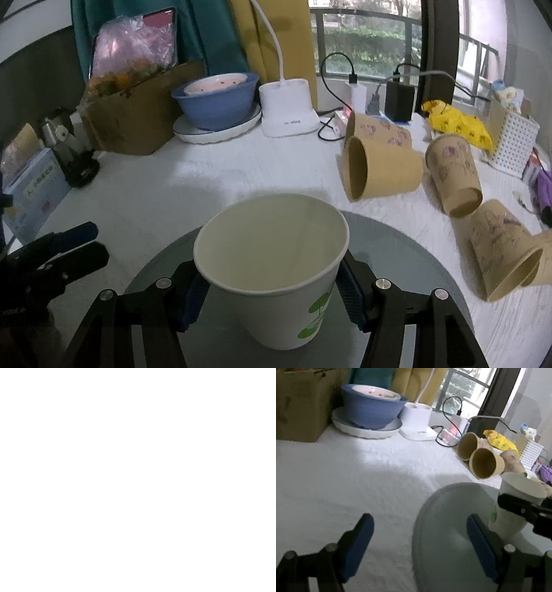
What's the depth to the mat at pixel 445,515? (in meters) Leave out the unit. 0.211
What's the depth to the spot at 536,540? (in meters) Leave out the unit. 0.214
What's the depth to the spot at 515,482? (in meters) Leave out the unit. 0.168
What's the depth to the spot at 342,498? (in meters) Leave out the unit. 0.181
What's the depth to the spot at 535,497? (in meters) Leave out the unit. 0.141
